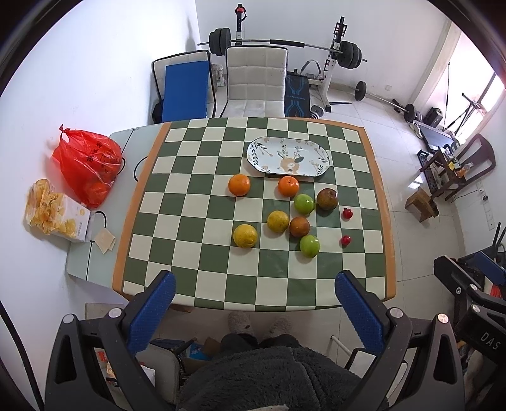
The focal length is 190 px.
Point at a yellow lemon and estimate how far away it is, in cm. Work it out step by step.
Pixel: (245, 234)
Edge pixels: (233, 236), (257, 236)
Size in the image = 257 - 233 = 24 px
Actual size ~ 6.1 cm
Distance from the camera = focal length * actual size / size in the image = 190 * 6.1 / 24 = 48.3 cm
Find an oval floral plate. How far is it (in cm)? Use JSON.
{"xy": [271, 154], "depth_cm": 62.6}
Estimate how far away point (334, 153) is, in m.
0.647
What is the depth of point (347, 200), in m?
0.572
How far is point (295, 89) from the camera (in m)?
1.648
